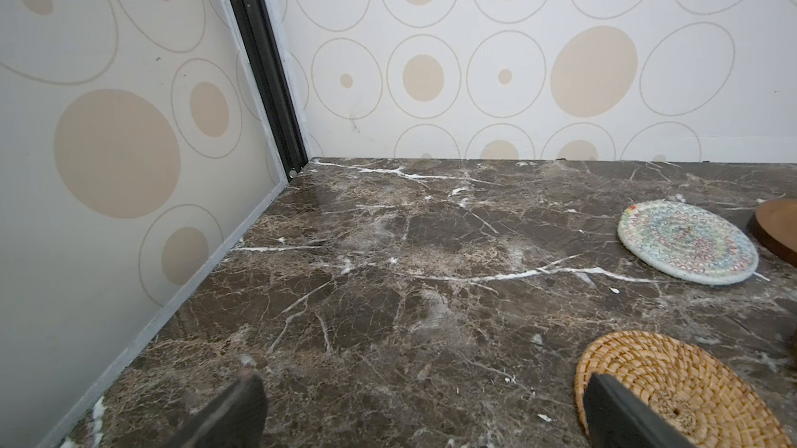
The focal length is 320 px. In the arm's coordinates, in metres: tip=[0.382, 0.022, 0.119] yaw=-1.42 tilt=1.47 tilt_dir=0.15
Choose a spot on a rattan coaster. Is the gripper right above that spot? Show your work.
Rattan coaster: pixel (689, 387)
Spot straight below the gripper: below the picture
Error right in the picture ≈ 0.153 m
Error up in the picture ≈ 0.056 m
Picture right, in the arm's axes = (cos(yaw), sin(yaw)) = (cos(-1.42), sin(-1.42)) = (0.150, -0.989)
Picture up, in the arm's axes = (-sin(yaw), cos(yaw)) = (0.989, 0.150)
Move = error right · picture right + error up · picture up = 0.153 · (0.150, -0.989) + 0.056 · (0.989, 0.150) = (0.078, -0.143) m
New position = tip + move = (0.382, 0.022) + (0.078, -0.143) = (0.460, -0.121) m
Length of the move = √(0.078² + (-0.143)²) = 0.163 m
Lined up (within 0.02 m)? 0.163 ≥ 0.02, so no
